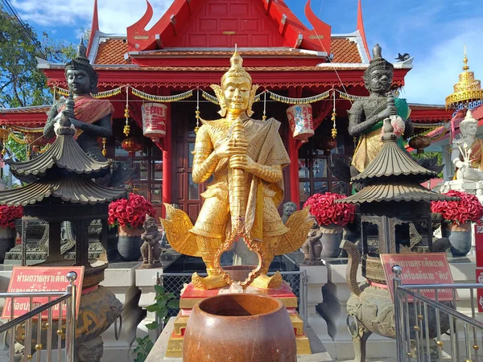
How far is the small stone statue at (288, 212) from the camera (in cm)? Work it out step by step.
Endpoints: (296, 204), (282, 220)
Physical size ~ 34.0 cm
Size in pixels = sqrt((296 - 282)**2 + (220 - 204)**2) = 21 px
Focal length ~ 310 px
Depth = focal length * physical size / size in pixels = 310 * 34.0 / 21 = 501.9 cm
